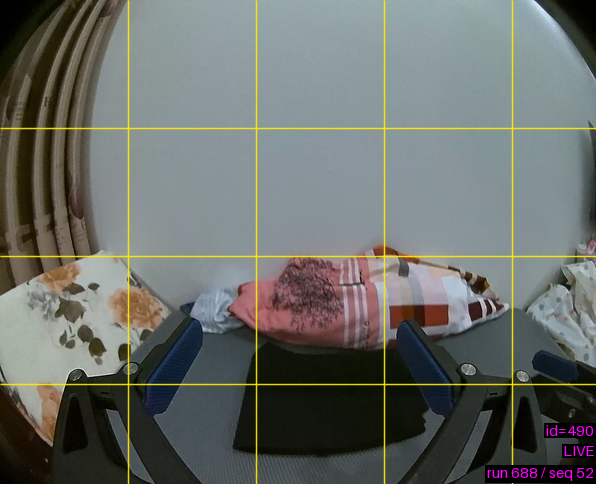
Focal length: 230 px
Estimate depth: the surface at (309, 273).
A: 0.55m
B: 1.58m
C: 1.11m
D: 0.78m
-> A
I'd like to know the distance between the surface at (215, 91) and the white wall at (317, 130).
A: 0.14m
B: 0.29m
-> B
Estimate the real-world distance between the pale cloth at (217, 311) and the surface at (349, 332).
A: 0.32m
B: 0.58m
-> A
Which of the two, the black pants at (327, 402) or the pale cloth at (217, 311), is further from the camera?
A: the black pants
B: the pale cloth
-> B
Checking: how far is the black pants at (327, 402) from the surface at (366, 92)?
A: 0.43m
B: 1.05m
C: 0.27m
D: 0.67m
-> D
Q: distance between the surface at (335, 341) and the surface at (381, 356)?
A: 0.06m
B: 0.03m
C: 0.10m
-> C
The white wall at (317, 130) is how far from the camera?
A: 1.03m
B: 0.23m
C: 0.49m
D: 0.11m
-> C
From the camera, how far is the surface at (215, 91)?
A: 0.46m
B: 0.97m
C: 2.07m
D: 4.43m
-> A
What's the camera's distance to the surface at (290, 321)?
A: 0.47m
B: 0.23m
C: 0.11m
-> A
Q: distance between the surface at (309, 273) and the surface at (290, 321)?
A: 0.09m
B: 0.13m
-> B
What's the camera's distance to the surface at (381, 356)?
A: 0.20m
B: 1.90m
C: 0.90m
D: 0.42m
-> D
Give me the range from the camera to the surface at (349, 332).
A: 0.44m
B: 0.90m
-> A
